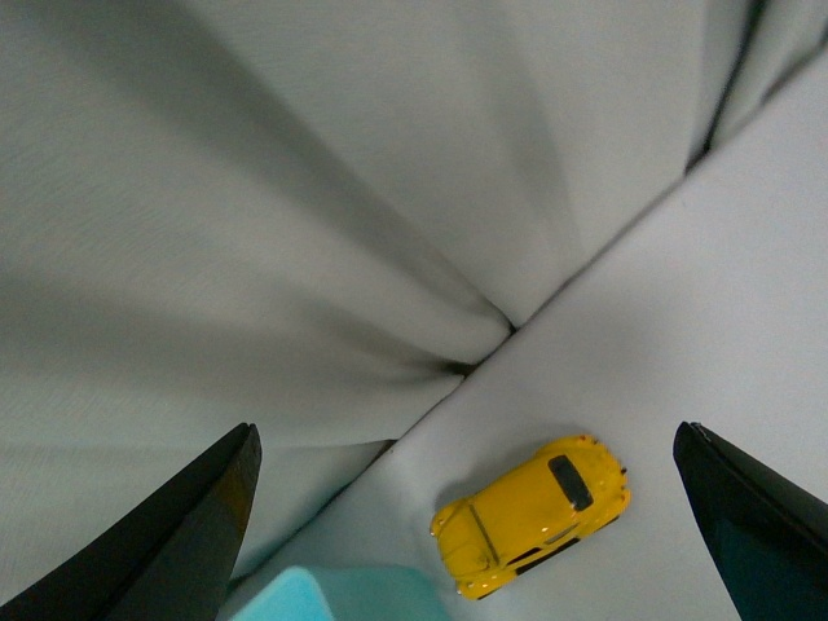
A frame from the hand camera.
What's the grasp width for the toy at (533, 514)?
A: 7.2 centimeters
B: 12.3 centimeters
C: 21.2 centimeters
D: 4.2 centimeters
D
What's the depth to the toy at (533, 514)?
A: 23.8 centimeters
B: 89.8 centimeters
C: 57.7 centimeters
D: 37.0 centimeters
A
Longest side of the toy at (533, 514) — how long?
A: 16.8 centimeters
B: 10.3 centimeters
B
